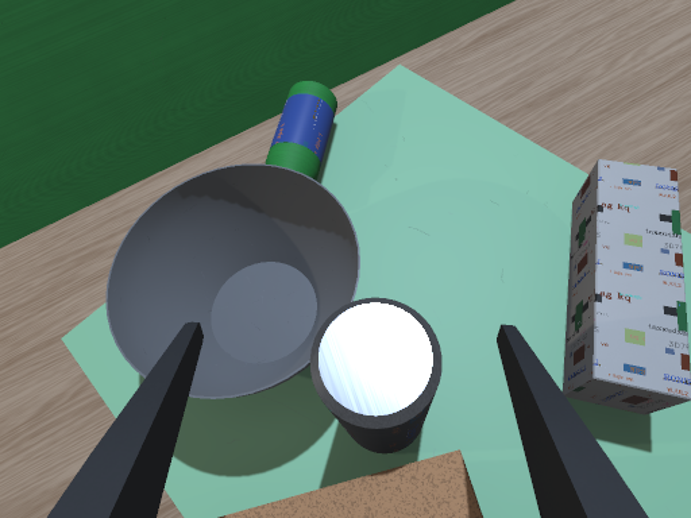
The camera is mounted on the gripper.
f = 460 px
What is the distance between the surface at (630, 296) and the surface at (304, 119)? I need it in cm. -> 26 cm
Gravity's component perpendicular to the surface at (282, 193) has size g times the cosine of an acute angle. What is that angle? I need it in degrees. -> 68°
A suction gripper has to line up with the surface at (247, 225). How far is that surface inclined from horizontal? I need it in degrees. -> 60°
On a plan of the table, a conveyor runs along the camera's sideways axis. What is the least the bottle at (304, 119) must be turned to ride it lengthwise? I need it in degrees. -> 79°
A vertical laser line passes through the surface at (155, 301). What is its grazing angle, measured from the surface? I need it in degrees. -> 27°
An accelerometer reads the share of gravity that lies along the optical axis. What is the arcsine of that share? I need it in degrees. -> 62°
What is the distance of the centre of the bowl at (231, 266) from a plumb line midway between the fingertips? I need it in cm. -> 10 cm
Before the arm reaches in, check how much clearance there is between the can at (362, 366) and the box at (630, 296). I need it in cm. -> 9 cm
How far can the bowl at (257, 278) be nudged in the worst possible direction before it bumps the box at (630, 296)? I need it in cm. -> 13 cm
